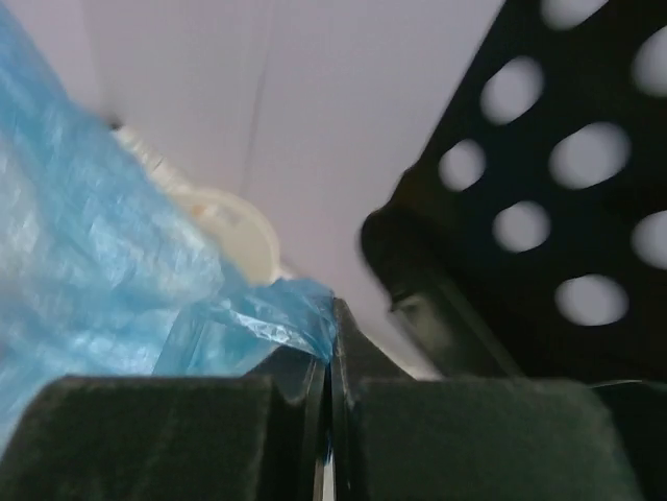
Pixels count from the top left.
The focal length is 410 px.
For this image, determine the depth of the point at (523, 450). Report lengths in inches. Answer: Around 1.2 inches.
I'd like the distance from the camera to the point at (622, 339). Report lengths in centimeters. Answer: 16.5 centimeters or so.
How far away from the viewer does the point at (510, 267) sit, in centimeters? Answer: Its depth is about 20.1 centimeters.
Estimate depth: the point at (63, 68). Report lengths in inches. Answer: About 29.4 inches from the camera.
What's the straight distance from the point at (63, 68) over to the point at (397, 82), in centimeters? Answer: About 66.7 centimeters apart.
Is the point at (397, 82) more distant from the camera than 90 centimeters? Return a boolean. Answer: False
